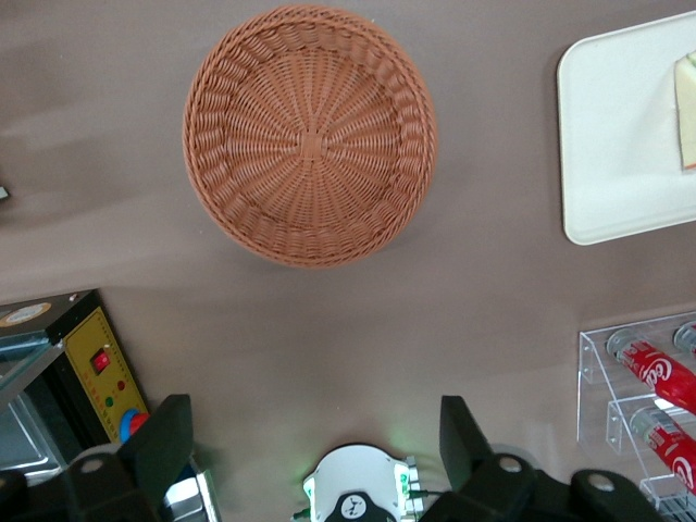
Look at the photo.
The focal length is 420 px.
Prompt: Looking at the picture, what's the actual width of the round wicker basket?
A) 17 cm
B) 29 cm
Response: B) 29 cm

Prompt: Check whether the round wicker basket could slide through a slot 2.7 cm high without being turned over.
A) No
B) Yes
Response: A) No

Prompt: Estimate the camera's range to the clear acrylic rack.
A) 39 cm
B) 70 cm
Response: B) 70 cm

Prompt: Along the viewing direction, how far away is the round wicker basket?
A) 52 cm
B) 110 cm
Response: A) 52 cm

